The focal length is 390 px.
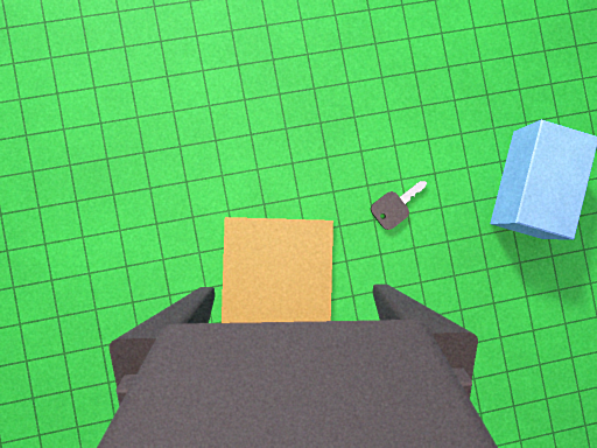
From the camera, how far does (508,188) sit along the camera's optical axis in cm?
26.8

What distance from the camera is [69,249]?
0.262 m

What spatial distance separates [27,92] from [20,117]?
17 millimetres

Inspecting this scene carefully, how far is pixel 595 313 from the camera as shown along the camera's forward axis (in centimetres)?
28.3

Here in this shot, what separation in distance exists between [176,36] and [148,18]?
2.3cm

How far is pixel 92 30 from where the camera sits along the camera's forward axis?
26.6 centimetres

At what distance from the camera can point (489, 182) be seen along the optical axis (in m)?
0.281

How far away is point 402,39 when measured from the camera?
11.01 inches

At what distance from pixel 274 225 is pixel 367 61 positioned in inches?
5.37

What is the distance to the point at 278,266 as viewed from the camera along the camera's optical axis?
0.266 metres

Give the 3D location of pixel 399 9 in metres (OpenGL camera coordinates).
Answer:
(0.073, 0.156, -0.280)

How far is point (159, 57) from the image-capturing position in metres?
0.269

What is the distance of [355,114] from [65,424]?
0.951ft

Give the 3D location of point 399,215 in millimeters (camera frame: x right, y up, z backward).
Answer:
(71, 6, -272)

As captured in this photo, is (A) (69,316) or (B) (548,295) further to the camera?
(B) (548,295)

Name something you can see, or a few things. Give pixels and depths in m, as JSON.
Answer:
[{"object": "block", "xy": [545, 181], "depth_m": 0.251}, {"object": "key", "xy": [394, 207], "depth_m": 0.272}, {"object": "tile", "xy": [276, 270], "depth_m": 0.266}]
